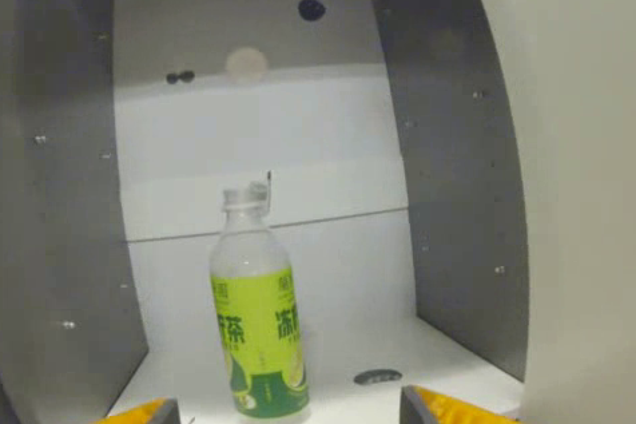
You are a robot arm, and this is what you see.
The green-labelled bottle seen at column 258, row 309 has a width of 6.3 cm.
Given the green-labelled bottle seen at column 258, row 309 and the open cabinet seen at column 67, row 130, the farther one from the lens is the open cabinet.
